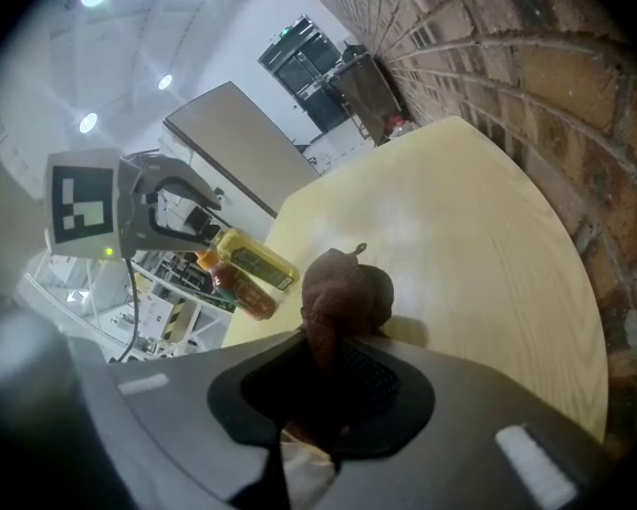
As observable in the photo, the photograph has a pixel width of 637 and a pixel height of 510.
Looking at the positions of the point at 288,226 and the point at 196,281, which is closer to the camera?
the point at 288,226

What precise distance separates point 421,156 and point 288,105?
217.51 inches

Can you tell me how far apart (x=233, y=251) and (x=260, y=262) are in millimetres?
46

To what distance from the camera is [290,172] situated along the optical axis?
5.896ft

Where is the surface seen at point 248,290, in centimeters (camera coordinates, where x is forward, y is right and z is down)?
(27.8, -12.2, 6.2)

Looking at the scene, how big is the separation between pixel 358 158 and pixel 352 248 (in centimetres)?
30.9

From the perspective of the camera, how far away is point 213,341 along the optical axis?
1.762 m

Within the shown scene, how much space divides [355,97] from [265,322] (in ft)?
6.222

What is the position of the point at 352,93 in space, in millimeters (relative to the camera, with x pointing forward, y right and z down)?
(1163, 306, -1516)

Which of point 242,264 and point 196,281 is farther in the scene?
point 196,281

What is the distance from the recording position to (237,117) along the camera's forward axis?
1.326m

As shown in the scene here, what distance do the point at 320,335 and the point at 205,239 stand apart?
205 millimetres

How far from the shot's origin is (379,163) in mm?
342

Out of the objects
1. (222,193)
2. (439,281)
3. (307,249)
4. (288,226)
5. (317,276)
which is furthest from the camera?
(222,193)

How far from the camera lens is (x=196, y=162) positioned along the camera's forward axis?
1243 millimetres

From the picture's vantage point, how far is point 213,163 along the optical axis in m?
1.250

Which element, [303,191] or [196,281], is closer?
[303,191]

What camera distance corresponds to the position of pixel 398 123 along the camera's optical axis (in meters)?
1.018

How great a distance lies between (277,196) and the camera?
1698mm

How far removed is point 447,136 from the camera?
240 mm

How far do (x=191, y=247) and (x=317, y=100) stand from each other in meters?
5.529

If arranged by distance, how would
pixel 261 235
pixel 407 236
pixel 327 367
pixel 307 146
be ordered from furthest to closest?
pixel 307 146 → pixel 261 235 → pixel 407 236 → pixel 327 367

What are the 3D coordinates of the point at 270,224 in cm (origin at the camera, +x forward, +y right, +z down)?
(184.1, -54.8, -35.0)
